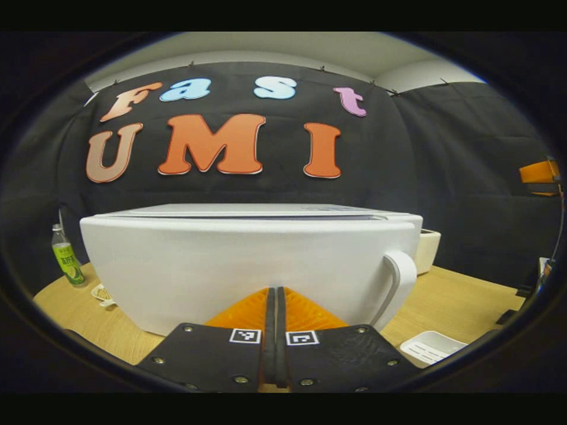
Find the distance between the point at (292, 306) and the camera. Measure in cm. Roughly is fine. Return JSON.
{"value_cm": 11}
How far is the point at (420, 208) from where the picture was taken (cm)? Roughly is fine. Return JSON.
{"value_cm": 83}
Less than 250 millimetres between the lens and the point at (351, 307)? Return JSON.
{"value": true}
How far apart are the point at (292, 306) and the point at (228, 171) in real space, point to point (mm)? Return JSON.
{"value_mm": 619}
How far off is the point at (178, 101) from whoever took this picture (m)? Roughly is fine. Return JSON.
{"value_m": 0.57}
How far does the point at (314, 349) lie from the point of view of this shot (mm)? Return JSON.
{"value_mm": 61}
